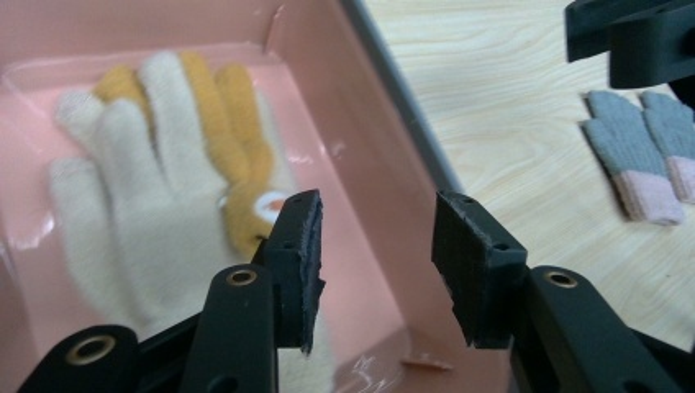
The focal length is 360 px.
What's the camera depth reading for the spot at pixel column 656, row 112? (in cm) 43.3 cm
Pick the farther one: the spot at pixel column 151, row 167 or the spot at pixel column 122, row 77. the spot at pixel column 122, row 77
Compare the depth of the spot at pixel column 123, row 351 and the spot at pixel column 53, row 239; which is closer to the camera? the spot at pixel column 123, row 351
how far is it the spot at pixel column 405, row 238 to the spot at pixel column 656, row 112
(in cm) 43.4 cm
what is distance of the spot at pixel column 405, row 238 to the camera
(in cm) 20.3 cm
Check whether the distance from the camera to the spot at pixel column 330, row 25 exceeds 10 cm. yes
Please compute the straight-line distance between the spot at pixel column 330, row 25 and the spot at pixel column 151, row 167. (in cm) 12.5 cm
